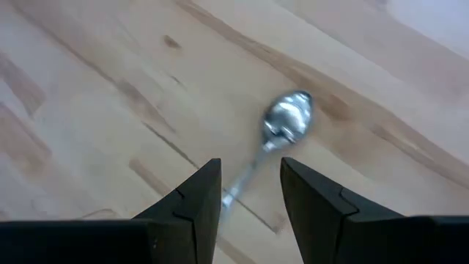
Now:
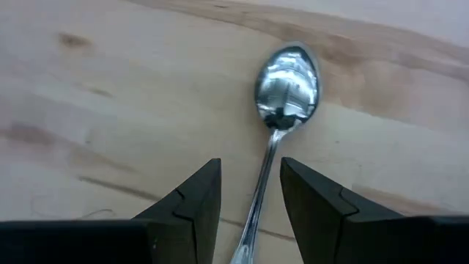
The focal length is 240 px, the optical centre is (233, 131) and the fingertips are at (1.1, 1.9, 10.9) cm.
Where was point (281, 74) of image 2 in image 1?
[288, 106]
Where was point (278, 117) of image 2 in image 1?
[272, 136]
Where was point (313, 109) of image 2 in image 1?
[300, 138]
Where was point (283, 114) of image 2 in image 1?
[279, 133]
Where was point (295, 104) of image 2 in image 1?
[289, 130]
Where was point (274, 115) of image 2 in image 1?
[272, 132]
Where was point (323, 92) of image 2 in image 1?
[311, 129]
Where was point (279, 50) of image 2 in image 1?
[293, 91]
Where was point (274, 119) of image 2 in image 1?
[272, 135]
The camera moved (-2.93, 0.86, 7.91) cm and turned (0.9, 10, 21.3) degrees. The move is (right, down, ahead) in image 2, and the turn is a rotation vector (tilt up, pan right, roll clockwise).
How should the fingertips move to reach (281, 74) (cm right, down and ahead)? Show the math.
Match in image 1: (288, 106)
Lens distortion: small
With the camera's turn undone = (288, 106) rotated by (-0.9, -10, -21.3) degrees = (234, 100)
Shift in x = 234 − 281 = -47 px
Pixels from centre = 234 − 233 = 1 px
Depth = (focal length × move right − pixels from centre × move ahead) / shift = (240 × (-2.93) − 1 × 7.91) / (-47) = (-703.2 − 7.91) / (-47) = -711.11 / (-47) = 15.1 cm
Right of the camera = (x − centre x) × depth / focal length = (281 − 233) × 15.1 / 240 = 3.0 cm
Down from the camera = (y − centre y) × depth / focal length = (74 − 131) × 15.1 / 240 = -3.6 cm
Offset = (right, down, depth) − fingertips = (3.0, -3.6, 15.1) − (1.1, 1.9, 10.9) = (1.9, -5.5, 4.2) cm
Would the fingertips close on that exact spot? no
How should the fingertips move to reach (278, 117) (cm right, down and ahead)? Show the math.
Match in image 1: (272, 136)
Lens distortion: small
With the camera's turn undone = (272, 136) rotated by (-0.9, -10, -21.3) degrees = (231, 133)
Shift in x = 231 − 278 = -47 px
Pixels from centre = 231 − 233 = -2 px
Depth = (focal length × move right − pixels from centre × move ahead) / shift = (240 × (-2.93) − (-2) × 7.91) / (-47) = (-703.2 − (-15.82)) / (-47) = -687.38 / (-47) = 14.6 cm
Right of the camera = (x − centre x) × depth / focal length = (278 − 233) × 14.6 / 240 = 2.7 cm
Down from the camera = (y − centre y) × depth / focal length = (117 − 131) × 14.6 / 240 = -0.9 cm
Offset = (right, down, depth) − fingertips = (2.7, -0.9, 14.6) − (1.1, 1.9, 10.9) = (1.6, -2.8, 3.7) cm
Would the fingertips close on that exact spot? no
